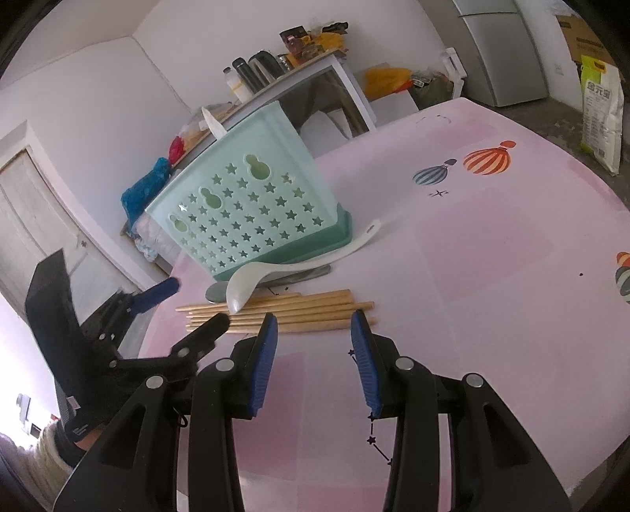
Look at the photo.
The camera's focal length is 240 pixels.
The spot at pixel (484, 97) nearer to the lens than the spot at pixel (306, 400)?
No
Which is nearer in depth, the spot at pixel (512, 286) or the spot at pixel (168, 174)? Tell me briefly.
Closer: the spot at pixel (512, 286)
Say the depth of the spot at pixel (412, 336). Tell me briefly.
Maybe 0.127 m.
